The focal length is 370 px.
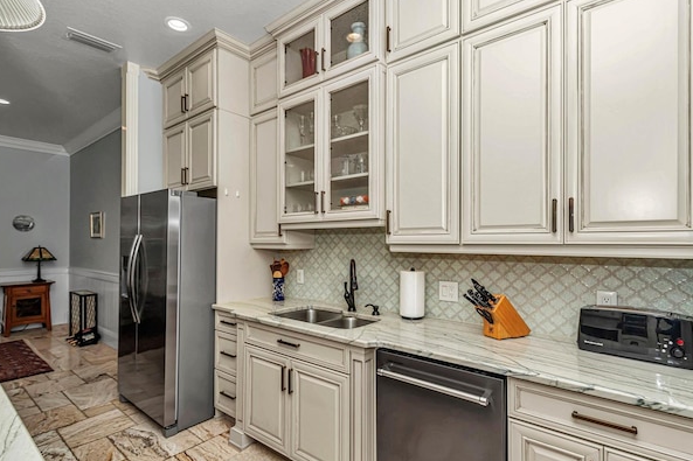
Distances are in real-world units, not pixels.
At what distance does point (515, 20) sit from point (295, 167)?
1585 millimetres

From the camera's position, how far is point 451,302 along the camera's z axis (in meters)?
2.19

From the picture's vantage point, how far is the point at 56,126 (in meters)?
5.13

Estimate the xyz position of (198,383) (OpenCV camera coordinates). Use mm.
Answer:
(-1063, 1101, 2710)

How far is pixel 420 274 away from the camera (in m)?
2.19

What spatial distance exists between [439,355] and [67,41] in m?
3.52

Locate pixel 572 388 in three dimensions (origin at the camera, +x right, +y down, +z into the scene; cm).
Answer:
(76, 53, 124)

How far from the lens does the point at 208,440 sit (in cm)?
252

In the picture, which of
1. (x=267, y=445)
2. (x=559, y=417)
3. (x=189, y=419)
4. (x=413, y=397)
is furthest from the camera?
(x=189, y=419)

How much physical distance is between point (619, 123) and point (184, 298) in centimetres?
264

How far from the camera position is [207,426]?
269cm

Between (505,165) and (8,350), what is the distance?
5.90 meters

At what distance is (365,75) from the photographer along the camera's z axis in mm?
2174

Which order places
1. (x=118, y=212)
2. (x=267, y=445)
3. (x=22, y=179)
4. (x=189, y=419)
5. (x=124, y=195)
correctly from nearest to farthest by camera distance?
(x=267, y=445) → (x=189, y=419) → (x=124, y=195) → (x=118, y=212) → (x=22, y=179)

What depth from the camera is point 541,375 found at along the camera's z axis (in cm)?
131

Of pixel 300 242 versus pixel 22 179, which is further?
pixel 22 179

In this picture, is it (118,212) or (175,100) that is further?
(118,212)

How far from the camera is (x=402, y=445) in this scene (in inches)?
66.7

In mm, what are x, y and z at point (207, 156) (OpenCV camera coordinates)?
(-1064, -564, 2912)

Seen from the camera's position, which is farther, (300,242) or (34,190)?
(34,190)

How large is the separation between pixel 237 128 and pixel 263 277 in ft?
3.97

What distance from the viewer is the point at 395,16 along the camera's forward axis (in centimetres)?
210

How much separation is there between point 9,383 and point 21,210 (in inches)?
127
